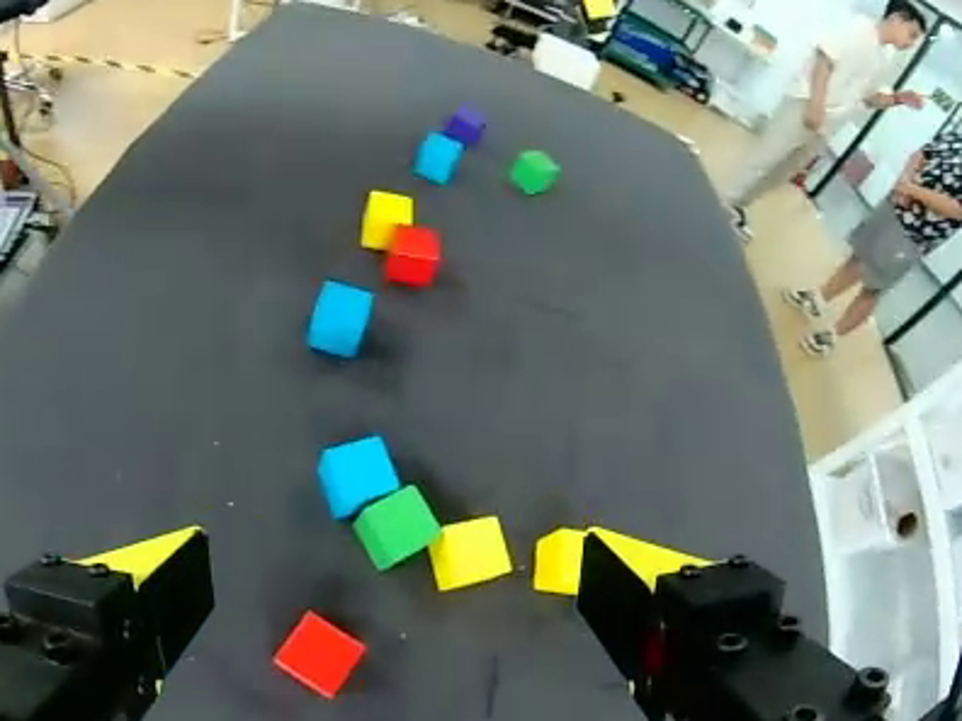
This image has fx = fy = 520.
Input: Which of the green cube at (394, 530) or the red cube at (416, 246) could the wrist camera touch with a longer straight move?
1) the red cube
2) the green cube
Output: 1
Input: If you convert top-origin pixel y to y-up coordinates using y' = height - y, which has the larger y', the red cube at (416, 246) or the blue cube at (358, 472)?
1) the blue cube
2) the red cube
Output: 2
